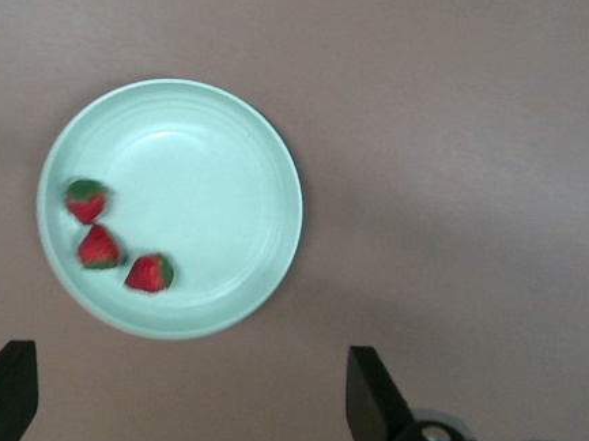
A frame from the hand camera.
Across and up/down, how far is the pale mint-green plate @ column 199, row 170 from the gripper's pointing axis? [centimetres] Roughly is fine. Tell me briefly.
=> Shift 1 centimetre left and 4 centimetres up.
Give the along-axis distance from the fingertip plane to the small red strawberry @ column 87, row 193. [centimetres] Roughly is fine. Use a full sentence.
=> The remaining forward travel before the fingers are even with the small red strawberry @ column 87, row 193 is 23 centimetres.
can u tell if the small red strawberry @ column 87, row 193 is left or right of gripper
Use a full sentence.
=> To grasp the small red strawberry @ column 87, row 193, the jaws have to slide left.
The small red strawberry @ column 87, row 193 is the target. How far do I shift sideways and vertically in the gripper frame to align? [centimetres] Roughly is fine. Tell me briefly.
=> Shift 9 centimetres left and 3 centimetres up.
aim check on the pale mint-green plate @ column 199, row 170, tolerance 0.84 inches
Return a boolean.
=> False
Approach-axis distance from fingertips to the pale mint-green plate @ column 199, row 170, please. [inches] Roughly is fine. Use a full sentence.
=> Projected onto the approach axis, the distance from the fingertips to the pale mint-green plate @ column 199, row 170 comes to 10 inches.
